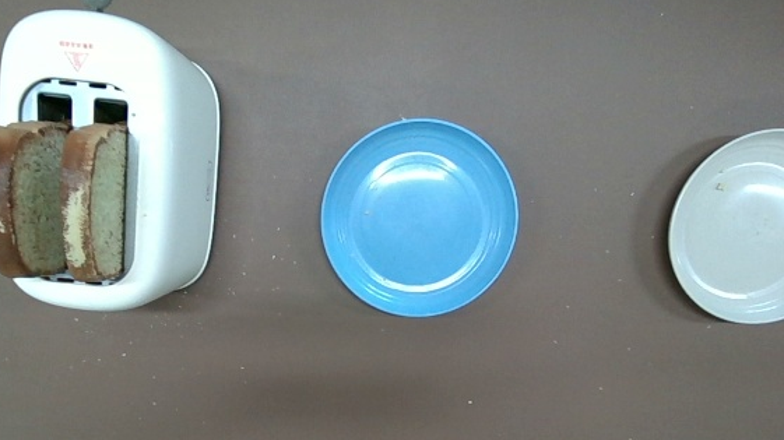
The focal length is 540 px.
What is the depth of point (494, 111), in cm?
54.6
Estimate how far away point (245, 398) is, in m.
0.604
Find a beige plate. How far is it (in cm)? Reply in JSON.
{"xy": [735, 225], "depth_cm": 55.8}
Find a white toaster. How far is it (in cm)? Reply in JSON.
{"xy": [176, 127], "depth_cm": 41.2}
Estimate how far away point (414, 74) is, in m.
0.539
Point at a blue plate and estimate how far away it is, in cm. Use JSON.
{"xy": [419, 215], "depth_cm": 56.0}
